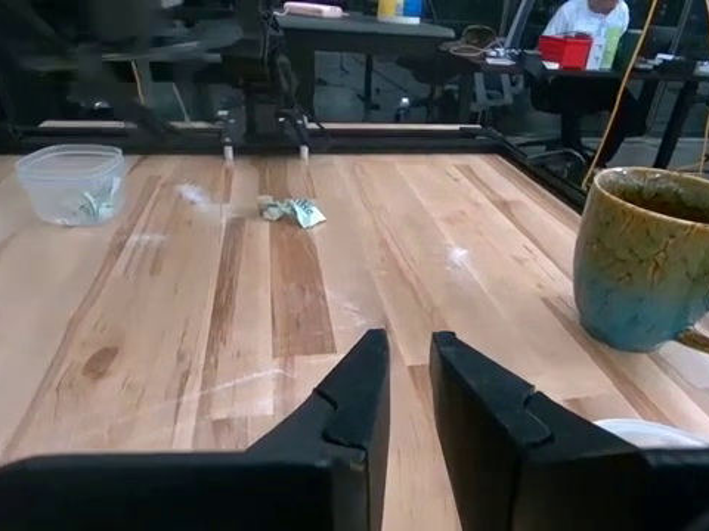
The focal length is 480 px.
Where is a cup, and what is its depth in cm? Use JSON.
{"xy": [668, 230], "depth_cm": 28.1}
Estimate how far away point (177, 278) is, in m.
0.400
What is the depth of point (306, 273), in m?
0.419
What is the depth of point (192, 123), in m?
0.738
